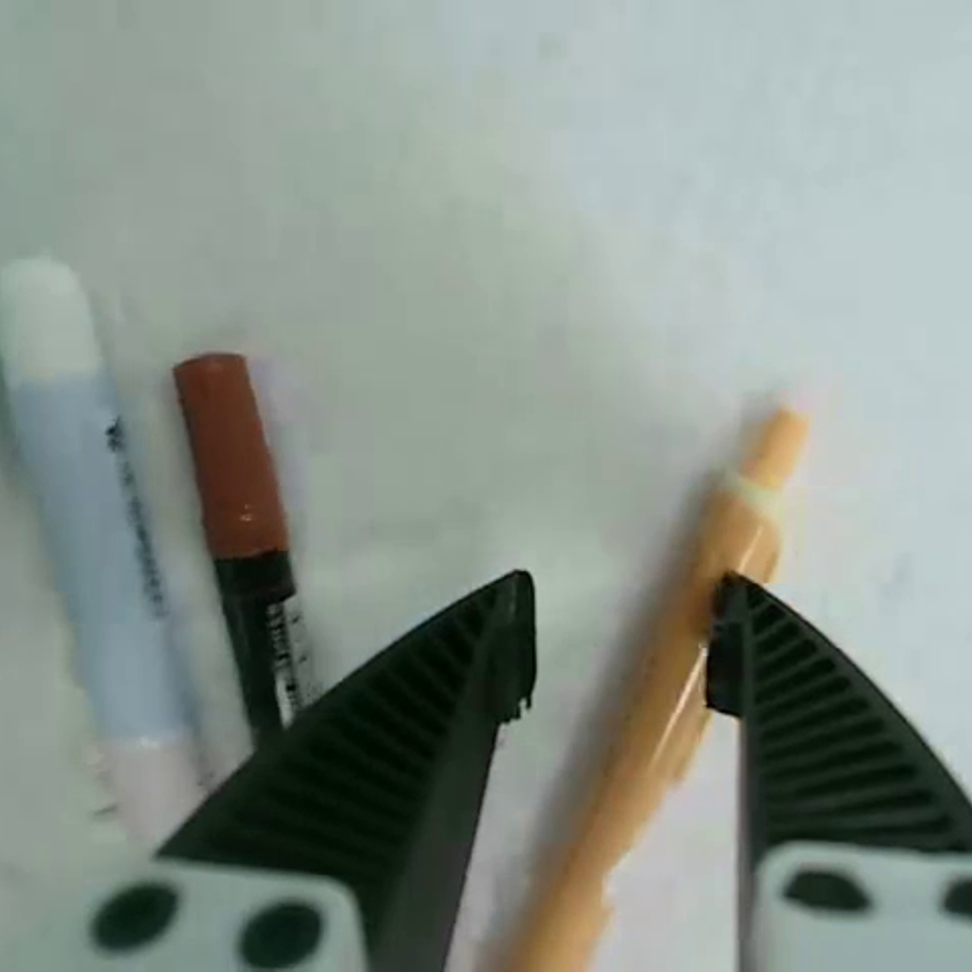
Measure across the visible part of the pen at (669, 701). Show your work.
Physical span ≈ 1.5 cm
Edges: (632, 684), (706, 719)
Span in pixels = √((706 - 632)² + (719 - 684)²) = 82 px
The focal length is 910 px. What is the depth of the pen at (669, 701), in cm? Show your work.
Distance from the camera = focal length · physical span / span in pixels = 910 · 1.5 / 82 = 16.6 cm
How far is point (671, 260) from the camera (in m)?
0.156
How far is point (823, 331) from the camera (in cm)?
16.2
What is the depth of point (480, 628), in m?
0.125
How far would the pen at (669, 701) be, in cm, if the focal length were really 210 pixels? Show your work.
Distance from the camera = focal length · physical span / span in pixels = 210 · 1.5 / 82 = 3.8 cm
